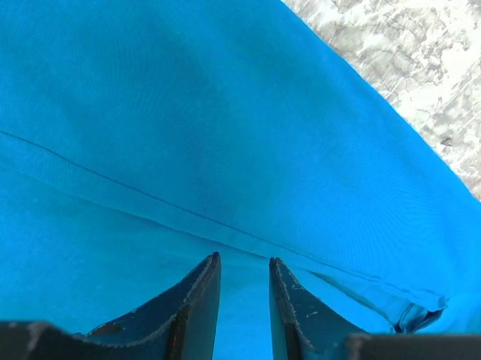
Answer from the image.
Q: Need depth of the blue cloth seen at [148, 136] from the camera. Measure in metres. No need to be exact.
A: It's 0.16 m away.
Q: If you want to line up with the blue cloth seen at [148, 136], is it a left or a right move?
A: Left!
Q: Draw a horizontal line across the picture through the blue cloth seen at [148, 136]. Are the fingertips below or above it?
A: In the picture, the fingertips are below the blue cloth seen at [148, 136].
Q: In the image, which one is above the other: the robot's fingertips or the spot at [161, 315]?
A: The robot's fingertips appear above the spot at [161, 315] in the image.
